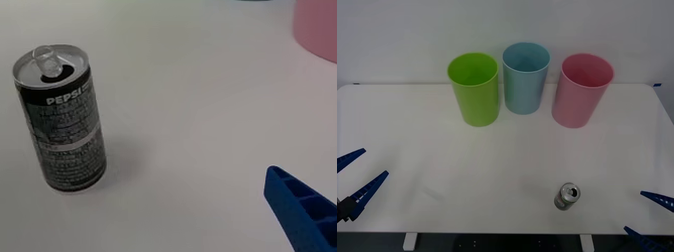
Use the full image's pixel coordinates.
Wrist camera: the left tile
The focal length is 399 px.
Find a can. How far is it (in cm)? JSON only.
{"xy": [62, 120], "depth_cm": 26.2}
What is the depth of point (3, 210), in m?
0.296
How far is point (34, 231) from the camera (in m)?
0.278
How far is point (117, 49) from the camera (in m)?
0.475
